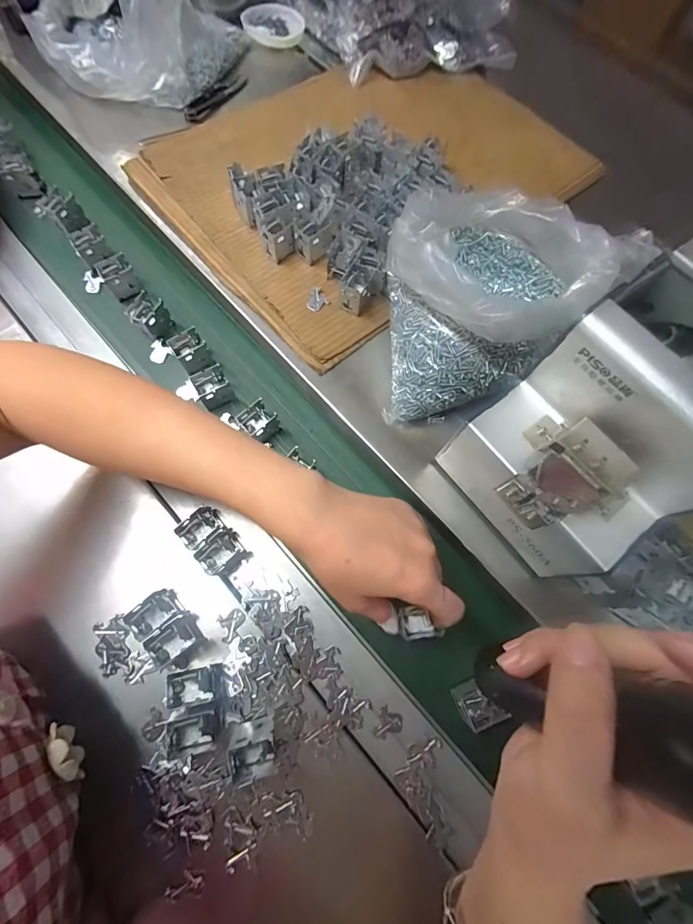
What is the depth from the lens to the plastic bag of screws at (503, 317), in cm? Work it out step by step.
Edges: (386, 254), (659, 254)
Physical span across the view ~ 22.3 cm
Apparent span = 659 - 386 = 273 px
Focal length ~ 380 px
Depth = focal length * physical span / apparent span = 380 * 22.3 / 273 = 31.0 cm
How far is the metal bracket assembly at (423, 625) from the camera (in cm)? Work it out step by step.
Edges: (399, 629), (443, 630)
Physical span across the view ~ 3.4 cm
Apparent span = sqrt((443 - 399)**2 + (630 - 629)**2) = 44 px
Depth = focal length * physical span / apparent span = 380 * 3.4 / 44 = 29.4 cm
